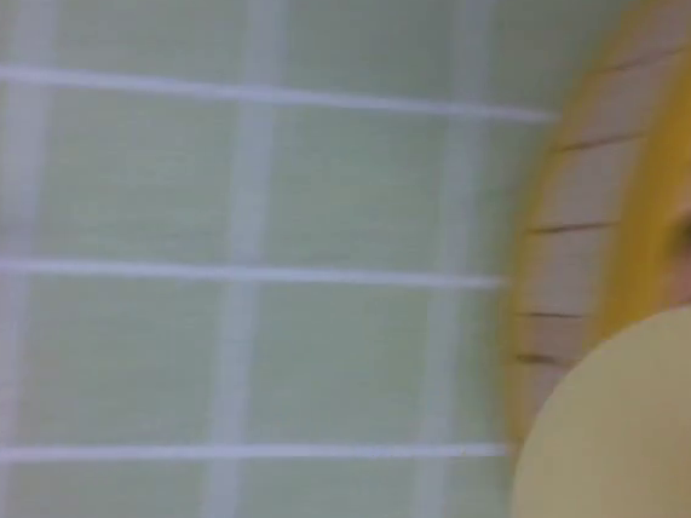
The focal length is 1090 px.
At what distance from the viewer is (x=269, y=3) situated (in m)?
0.247

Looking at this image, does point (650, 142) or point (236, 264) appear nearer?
point (650, 142)

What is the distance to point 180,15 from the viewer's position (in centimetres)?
24.2

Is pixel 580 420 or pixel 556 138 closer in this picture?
pixel 580 420

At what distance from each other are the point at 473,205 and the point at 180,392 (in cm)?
8.0

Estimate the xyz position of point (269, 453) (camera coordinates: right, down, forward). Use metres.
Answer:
(-0.017, 0.044, 0.243)

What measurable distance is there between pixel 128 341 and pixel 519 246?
0.304ft

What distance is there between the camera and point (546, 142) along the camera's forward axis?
260 millimetres

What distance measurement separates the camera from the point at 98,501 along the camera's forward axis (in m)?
0.234

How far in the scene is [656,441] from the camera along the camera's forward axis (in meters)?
0.111

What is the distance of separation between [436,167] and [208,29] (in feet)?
0.196

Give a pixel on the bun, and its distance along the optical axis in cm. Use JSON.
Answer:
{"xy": [646, 487], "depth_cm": 11.1}

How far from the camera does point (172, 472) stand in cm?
23.8

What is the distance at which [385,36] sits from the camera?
252mm

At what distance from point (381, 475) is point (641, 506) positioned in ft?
0.466

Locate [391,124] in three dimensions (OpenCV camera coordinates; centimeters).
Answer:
(1.1, -3.1, 25.2)

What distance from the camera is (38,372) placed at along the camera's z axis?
0.233 metres

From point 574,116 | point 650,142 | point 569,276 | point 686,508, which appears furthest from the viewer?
point 574,116
